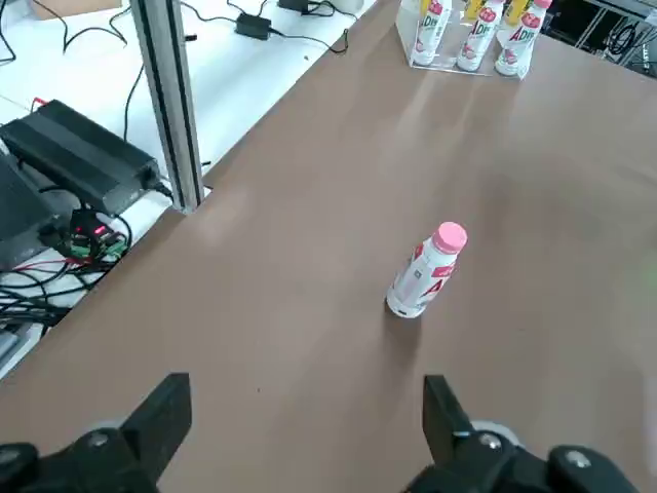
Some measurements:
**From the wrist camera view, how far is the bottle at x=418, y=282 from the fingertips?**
It measures 43 centimetres.

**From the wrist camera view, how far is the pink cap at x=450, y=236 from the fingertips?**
It measures 39 centimetres.

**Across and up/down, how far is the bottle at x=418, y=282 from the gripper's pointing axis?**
Move 13 centimetres right and 5 centimetres down.

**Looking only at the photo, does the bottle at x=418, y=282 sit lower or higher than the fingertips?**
The bottle at x=418, y=282 is higher in the photo.

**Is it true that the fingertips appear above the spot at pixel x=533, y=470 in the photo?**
Yes.

